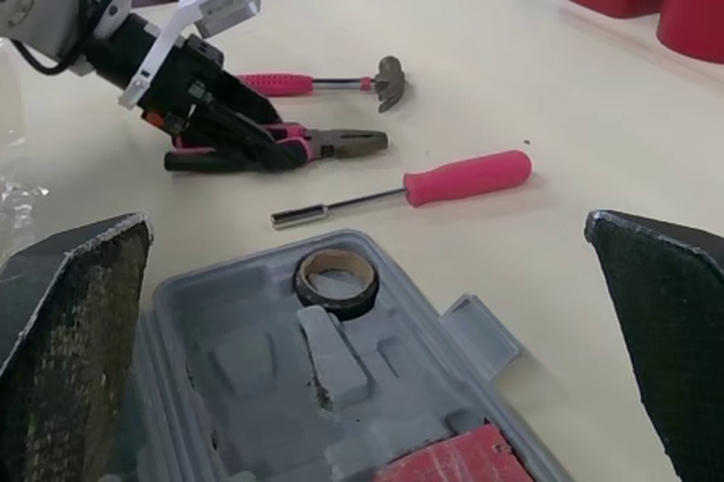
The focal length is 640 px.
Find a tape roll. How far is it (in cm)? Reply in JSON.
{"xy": [349, 308], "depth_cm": 31.4}
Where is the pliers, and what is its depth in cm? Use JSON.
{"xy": [305, 145], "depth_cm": 43.2}
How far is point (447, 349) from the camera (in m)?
0.29
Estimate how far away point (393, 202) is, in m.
0.41
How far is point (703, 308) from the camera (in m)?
0.07
